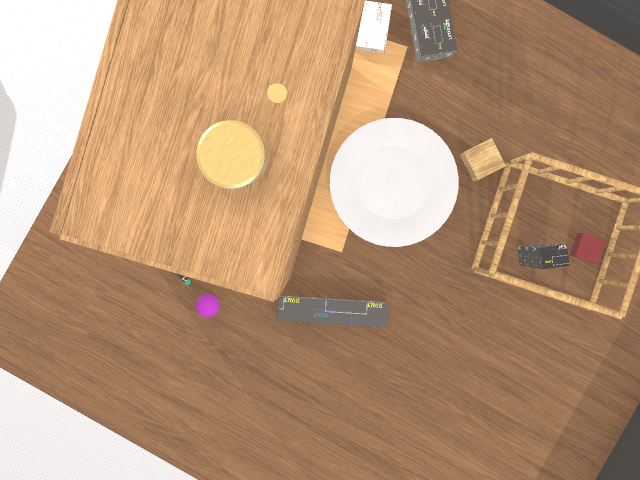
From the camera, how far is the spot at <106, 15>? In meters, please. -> 2.57 meters
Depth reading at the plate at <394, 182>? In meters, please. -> 1.85 meters
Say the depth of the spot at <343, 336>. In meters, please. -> 1.86 meters
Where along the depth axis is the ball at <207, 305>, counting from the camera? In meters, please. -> 1.82 meters
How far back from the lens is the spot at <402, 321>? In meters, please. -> 1.86 meters
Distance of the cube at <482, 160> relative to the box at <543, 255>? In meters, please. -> 0.23 meters
